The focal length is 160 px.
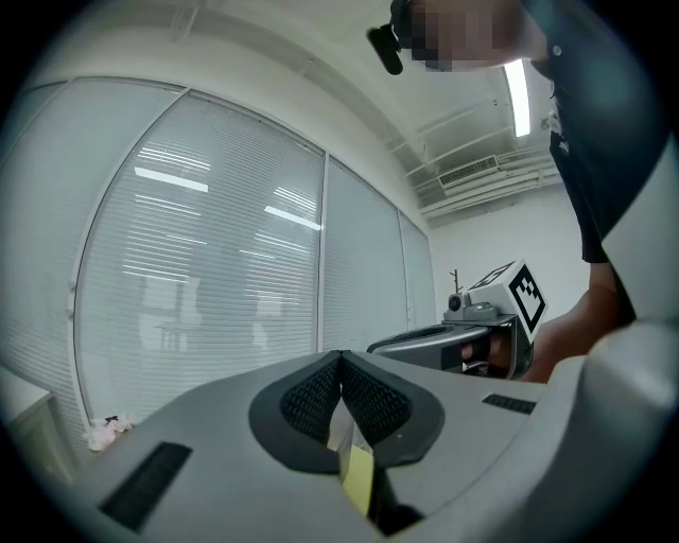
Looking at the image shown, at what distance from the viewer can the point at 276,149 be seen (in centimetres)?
81.2

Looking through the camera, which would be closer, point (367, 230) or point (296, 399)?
point (296, 399)

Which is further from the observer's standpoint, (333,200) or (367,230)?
(367,230)

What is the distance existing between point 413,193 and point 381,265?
6.083 ft

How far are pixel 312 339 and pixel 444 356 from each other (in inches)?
30.41

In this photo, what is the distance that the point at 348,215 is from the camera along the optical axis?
1.135m

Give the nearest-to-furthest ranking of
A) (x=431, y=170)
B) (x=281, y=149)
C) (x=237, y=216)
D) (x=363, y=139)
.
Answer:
(x=237, y=216), (x=281, y=149), (x=363, y=139), (x=431, y=170)

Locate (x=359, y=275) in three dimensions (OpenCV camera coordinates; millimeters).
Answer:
(134, 17, 1103)

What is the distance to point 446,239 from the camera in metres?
2.423

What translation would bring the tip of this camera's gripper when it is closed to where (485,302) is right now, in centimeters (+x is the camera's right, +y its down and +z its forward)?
(14.7, -2.1, 2.5)

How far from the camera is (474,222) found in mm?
2157

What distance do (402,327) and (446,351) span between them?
1.479 meters

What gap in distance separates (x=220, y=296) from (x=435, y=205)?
291.3 centimetres

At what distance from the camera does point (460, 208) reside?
2.104m

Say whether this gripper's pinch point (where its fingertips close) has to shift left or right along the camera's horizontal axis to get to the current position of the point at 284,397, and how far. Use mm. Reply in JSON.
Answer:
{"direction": "left", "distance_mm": 33}

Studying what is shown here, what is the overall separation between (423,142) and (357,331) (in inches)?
105.22

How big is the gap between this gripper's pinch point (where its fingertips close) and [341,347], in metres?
0.874

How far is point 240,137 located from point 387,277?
145.2cm

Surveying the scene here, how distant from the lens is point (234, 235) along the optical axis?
620 millimetres

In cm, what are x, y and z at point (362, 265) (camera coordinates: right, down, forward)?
(16.2, -5.1, 114.4)

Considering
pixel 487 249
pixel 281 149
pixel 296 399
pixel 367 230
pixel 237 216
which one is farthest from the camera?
pixel 487 249

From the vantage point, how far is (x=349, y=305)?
3.259ft

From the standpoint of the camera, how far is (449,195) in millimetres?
2069

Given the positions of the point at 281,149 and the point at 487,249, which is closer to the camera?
the point at 281,149

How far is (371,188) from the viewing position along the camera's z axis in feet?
4.769

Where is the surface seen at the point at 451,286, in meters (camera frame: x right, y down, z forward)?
(1.758, 0.223, 2.225)

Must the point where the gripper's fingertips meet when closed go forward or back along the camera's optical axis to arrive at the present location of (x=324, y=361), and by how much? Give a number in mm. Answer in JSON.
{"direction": "back", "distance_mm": 19}
